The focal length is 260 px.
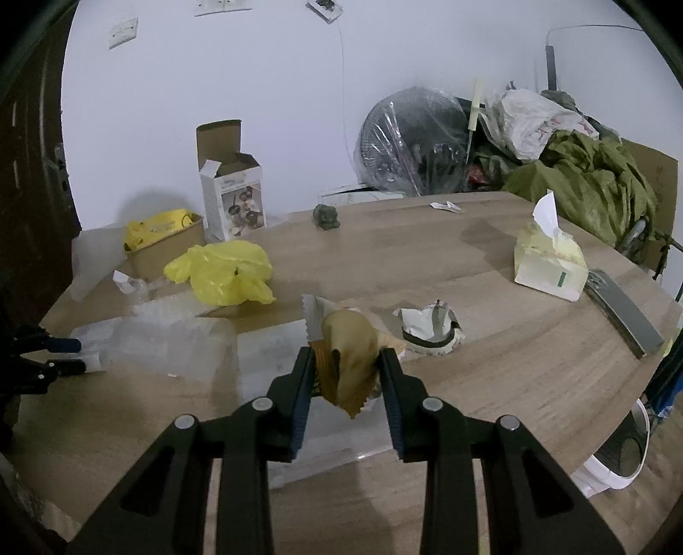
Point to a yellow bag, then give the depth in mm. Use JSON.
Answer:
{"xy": [222, 271], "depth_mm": 213}

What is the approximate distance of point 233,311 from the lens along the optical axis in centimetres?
27.3

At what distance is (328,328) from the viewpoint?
0.391 feet

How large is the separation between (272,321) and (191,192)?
588 mm

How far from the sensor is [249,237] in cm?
44.9

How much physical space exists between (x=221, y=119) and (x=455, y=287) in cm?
70.2

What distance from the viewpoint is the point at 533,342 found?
19.4 cm

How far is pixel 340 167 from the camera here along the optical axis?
781 millimetres

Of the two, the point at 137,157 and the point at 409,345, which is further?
the point at 137,157

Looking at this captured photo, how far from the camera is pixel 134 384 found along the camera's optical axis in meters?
0.181

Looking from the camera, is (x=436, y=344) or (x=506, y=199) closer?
(x=436, y=344)

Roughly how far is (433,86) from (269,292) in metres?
0.983

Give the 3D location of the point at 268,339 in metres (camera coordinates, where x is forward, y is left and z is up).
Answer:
(0.234, 0.071, -0.051)

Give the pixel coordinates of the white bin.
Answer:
(615, 461)

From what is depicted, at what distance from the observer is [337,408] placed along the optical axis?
6.75 inches

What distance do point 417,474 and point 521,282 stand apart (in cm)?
24.8

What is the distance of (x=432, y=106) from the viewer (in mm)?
645

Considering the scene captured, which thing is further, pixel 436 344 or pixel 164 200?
pixel 164 200

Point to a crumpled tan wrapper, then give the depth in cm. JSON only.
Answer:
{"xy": [350, 354], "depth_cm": 10.6}

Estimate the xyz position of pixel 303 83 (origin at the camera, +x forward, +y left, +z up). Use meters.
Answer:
(0.585, 0.121, 0.586)
